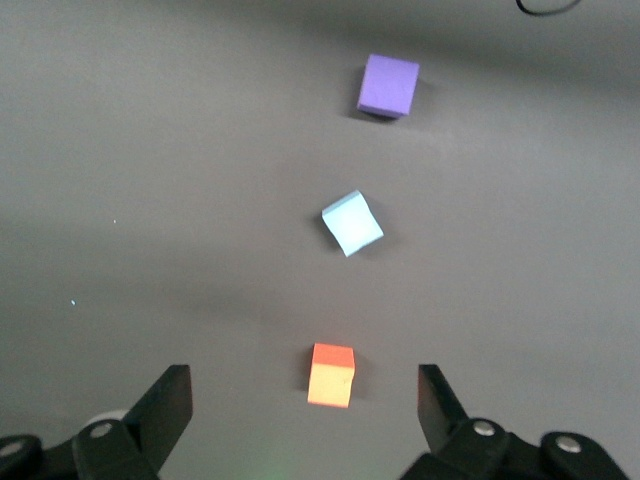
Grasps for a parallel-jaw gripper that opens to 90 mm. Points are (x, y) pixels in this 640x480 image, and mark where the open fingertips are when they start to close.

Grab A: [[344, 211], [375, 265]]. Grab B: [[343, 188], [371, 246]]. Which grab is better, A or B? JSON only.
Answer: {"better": "B", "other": "finger_hits_object"}

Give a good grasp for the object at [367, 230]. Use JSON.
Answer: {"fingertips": [[326, 234], [376, 207]]}

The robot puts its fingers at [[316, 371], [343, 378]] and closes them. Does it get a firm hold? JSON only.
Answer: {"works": false, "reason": "too_narrow"}

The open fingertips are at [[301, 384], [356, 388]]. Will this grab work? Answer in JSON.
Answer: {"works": true}

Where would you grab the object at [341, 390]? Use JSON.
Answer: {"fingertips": [[304, 369], [356, 376]]}

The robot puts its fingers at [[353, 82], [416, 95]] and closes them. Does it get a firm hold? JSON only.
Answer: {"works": true}

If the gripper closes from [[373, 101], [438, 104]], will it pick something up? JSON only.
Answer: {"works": false, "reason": "finger_hits_object"}

